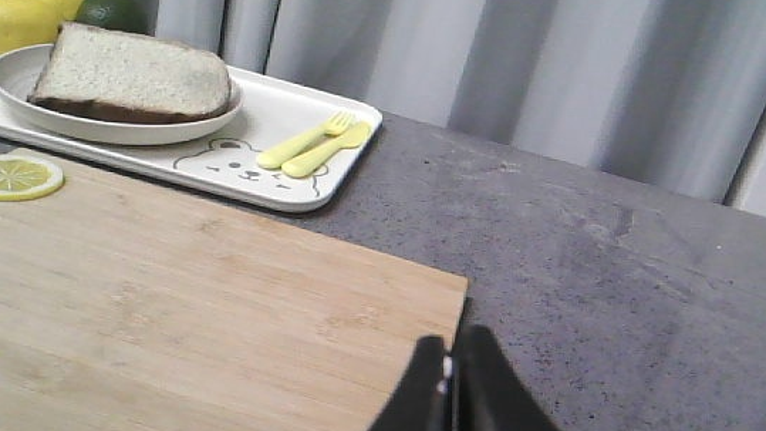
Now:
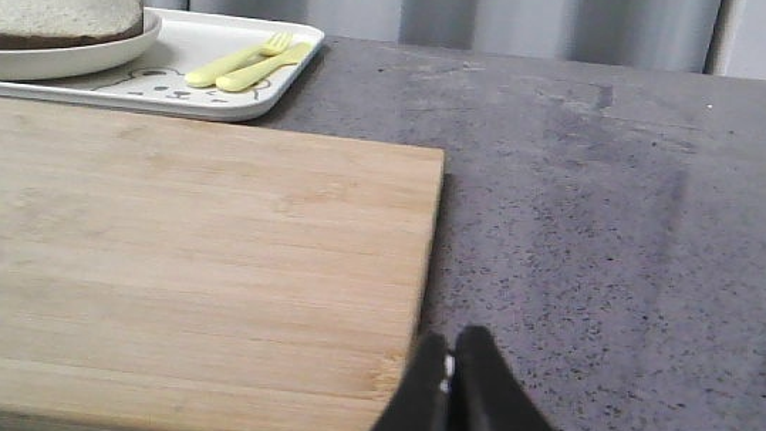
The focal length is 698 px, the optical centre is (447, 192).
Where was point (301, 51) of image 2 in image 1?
[360, 134]
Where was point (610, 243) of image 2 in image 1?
[595, 399]
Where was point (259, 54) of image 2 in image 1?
[322, 134]
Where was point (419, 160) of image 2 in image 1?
[444, 288]
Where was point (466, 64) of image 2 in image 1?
[504, 164]
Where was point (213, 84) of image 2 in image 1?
[280, 167]
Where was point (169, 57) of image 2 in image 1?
[245, 128]
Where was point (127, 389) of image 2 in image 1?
out of view
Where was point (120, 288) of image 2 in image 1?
[192, 402]
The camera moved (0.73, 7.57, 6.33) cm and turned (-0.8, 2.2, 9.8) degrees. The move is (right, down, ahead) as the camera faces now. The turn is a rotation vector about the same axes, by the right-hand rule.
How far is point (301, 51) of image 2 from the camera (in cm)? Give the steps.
Match in image 1: (360, 134)
Lens distortion: small
Without the rotation = (360, 134) rotated by (0.8, -2.2, -9.8) degrees = (323, 142)
Parallax in y = 142 - 51 = 91 px
Pixels from centre = 142 - 192 = -50 px
Depth = (focal length * move down - pixels from centre * move ahead) / parallax = (698 * 7.57 - (-50) * 6.33) / 91 = (5283.86 - (-316.5)) / 91 = 5600.36 / 91 = 61.5 cm
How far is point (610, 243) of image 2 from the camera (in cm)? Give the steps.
Match in image 1: (595, 399)
Lens distortion: small
Without the rotation = (595, 399) rotated by (0.8, -2.2, -9.8) degrees = (599, 361)
Parallax in y = 361 - 243 = 118 px
Pixels from centre = 361 - 192 = 169 px
Depth = (focal length * move down - pixels from centre * move ahead) / parallax = (698 * 7.57 - 169 * 6.33) / 118 = (5283.86 - 1069.77) / 118 = 4214.09 / 118 = 35.7 cm
